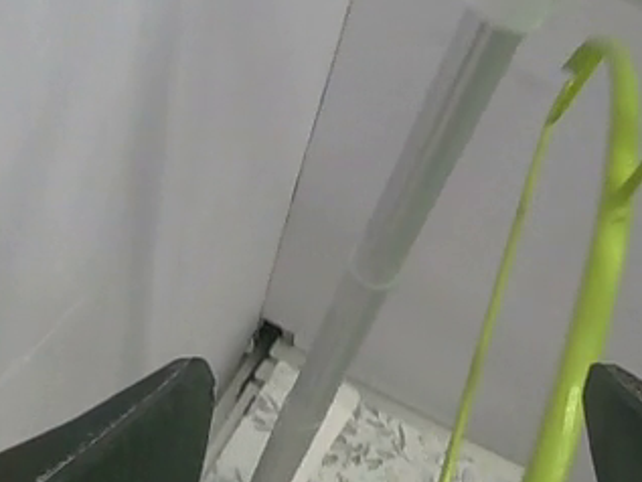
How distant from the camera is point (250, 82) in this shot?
1.425 feet

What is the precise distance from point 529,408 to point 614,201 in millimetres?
493

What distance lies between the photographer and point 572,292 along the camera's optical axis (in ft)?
1.981

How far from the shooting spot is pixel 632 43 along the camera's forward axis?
0.472m

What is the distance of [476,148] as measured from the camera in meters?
0.563

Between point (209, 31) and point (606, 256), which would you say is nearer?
point (606, 256)

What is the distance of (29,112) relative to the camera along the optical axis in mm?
259

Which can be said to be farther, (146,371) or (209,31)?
(146,371)

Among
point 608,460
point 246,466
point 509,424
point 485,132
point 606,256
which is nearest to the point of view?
point 608,460

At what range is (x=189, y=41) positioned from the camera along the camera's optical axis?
0.340 metres

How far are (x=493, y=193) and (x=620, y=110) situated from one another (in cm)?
31.3

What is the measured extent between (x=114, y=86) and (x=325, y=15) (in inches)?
9.10

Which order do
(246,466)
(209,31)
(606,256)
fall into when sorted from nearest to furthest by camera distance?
(606,256) → (209,31) → (246,466)

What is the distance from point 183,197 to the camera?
16.63 inches

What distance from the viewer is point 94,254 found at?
35.2 cm

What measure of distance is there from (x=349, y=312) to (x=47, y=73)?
6.09 inches

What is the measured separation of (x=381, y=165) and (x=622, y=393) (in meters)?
0.492

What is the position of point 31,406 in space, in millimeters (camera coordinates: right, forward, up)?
(-129, 366, -74)

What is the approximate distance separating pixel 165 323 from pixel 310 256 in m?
0.225

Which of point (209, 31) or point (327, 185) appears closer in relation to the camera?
point (209, 31)

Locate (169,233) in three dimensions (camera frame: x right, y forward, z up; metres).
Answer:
(-0.078, 0.428, 0.003)

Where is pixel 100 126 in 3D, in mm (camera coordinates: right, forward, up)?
(-81, 305, 42)

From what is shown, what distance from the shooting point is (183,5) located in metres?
0.320
